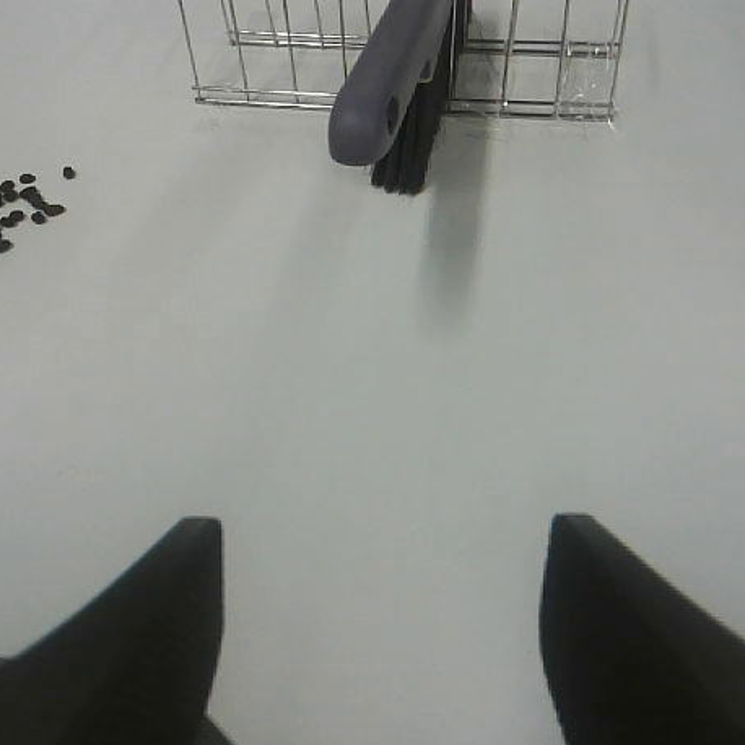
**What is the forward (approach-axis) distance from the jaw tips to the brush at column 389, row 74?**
~0.292 metres

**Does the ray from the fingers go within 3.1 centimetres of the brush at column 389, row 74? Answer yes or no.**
no

